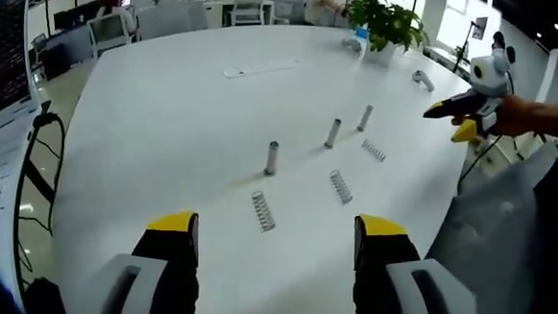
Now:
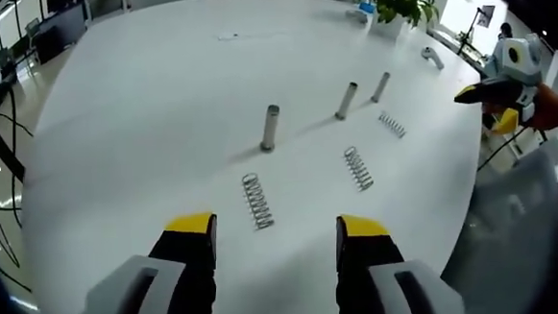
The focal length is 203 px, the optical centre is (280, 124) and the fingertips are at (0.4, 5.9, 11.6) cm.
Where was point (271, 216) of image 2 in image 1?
[274, 220]
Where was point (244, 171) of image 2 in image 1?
[252, 189]
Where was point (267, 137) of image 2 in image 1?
[270, 165]
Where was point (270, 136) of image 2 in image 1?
[272, 164]
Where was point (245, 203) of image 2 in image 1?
[254, 213]
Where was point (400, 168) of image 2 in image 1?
[378, 186]
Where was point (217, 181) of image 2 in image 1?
[224, 202]
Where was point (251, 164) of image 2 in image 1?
[256, 185]
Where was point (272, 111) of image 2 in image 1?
[273, 146]
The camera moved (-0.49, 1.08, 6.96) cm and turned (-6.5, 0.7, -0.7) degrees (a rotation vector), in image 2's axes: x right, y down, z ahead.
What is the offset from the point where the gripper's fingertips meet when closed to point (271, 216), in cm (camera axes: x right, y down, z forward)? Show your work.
Same point in image 1: (274, 220)
Lens distortion: too large to triangulate
Depth ≈ 17.3 cm
Right of the camera ≈ -0.8 cm
Down from the camera ≈ 8.5 cm
Offset = (right, down, depth) - fingertips = (-0.8, 8.5, 17.3) - (0.4, 5.9, 11.6) = (-1.2, 2.6, 5.7) cm
Between the fingers? no
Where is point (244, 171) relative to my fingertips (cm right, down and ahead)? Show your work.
Same point in image 1: (252, 189)
Lens distortion: small
Corrected for the turn = (252, 189) rotated by (6.5, -0.7, 0.7) degrees = (250, 164)
Shift in y = 164 - 171 = -7 px, too small to triangulate
Depth ≈ 20.3 cm
Right of the camera ≈ -3.7 cm
Down from the camera ≈ 4.9 cm
Offset = (right, down, depth) - fingertips = (-3.7, 4.9, 20.3) - (0.4, 5.9, 11.6) = (-4.1, -1.0, 8.7) cm
Between the fingers? no
